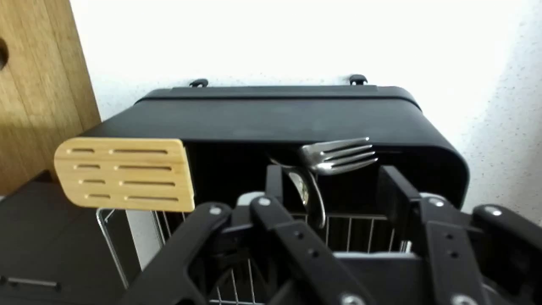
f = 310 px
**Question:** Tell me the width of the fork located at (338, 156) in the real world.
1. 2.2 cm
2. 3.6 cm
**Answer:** 1.

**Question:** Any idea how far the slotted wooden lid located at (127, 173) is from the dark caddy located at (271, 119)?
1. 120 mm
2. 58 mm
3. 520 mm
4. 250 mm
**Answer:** 1.

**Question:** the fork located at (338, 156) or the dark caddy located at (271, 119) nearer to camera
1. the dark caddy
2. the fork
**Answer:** 2.

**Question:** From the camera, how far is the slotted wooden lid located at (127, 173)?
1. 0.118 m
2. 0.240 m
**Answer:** 2.

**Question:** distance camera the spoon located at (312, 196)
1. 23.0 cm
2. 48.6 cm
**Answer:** 1.

